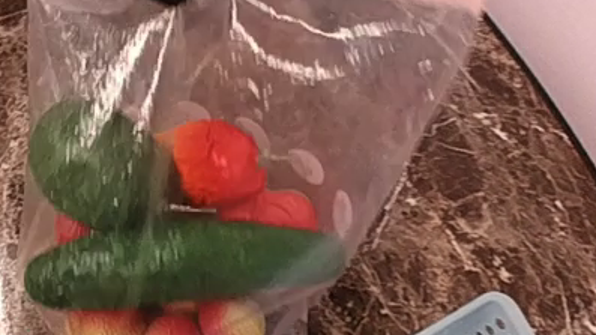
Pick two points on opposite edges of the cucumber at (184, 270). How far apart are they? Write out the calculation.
Real span ≈ 4.1 cm
Edge pixels: (179, 219), (187, 300)
Span in pixels = √((187 − 179)² + (300 − 219)²) = 81 px
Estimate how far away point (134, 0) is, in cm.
20.9
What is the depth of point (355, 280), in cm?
41.3
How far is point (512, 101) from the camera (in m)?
0.517
